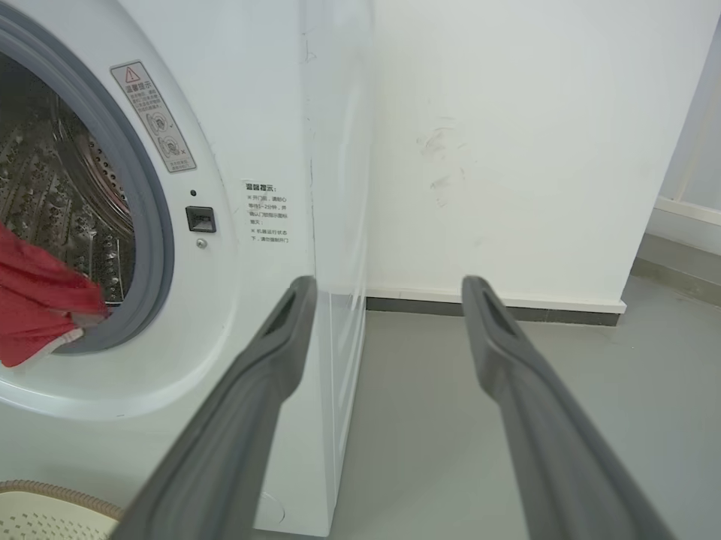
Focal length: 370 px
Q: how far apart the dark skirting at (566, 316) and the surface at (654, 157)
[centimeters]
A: 44.1cm
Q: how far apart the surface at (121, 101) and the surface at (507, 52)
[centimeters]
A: 74.2cm
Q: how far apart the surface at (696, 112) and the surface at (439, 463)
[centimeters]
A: 141.3cm
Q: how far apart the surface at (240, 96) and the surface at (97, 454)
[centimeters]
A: 48.4cm
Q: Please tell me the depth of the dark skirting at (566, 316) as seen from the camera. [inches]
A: 38.1in
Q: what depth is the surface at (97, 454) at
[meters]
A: 0.477m
